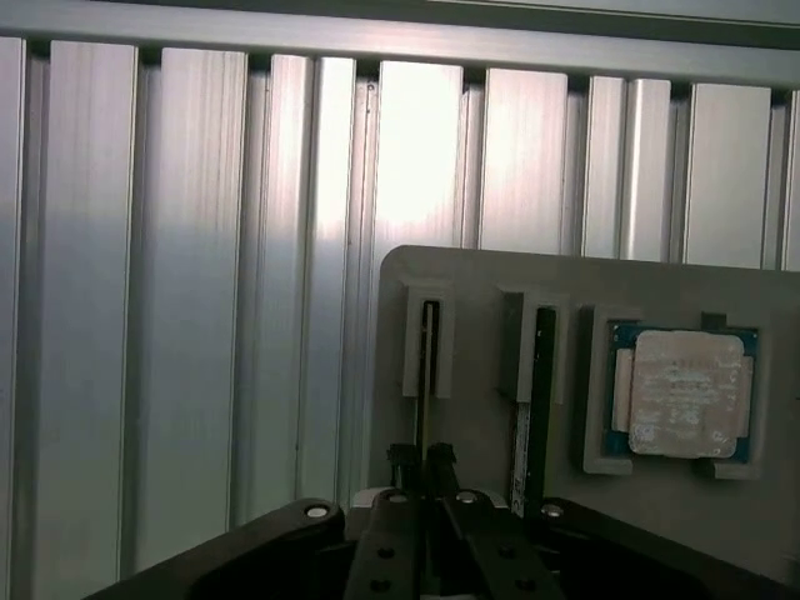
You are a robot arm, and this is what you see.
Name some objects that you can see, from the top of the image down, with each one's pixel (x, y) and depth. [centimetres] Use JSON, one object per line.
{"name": "computer processor chip", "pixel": [685, 385], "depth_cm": 16.5}
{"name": "gray plastic tray", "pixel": [748, 516], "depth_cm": 18.0}

